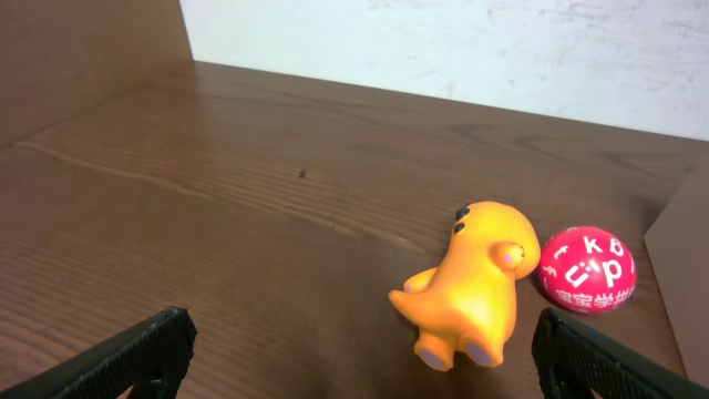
<question>how far away is the orange dinosaur from the camera in this shot
(Unit: meters) Round it. Digits only.</question>
<answer>0.21</answer>
<question>Looking at the image, how far left or right of the fingertips is the red ball, in meters? Round it.</question>
<answer>right: 0.16</answer>
<question>How far ahead of your fingertips is the red ball, counting only the way the gripper faces, in meters? Round it. Digits only.</question>
<answer>0.13</answer>
<question>Give the lateral move that would center the gripper on the orange dinosaur. (Unit: meters) Round it.</question>
<answer>right: 0.06</answer>
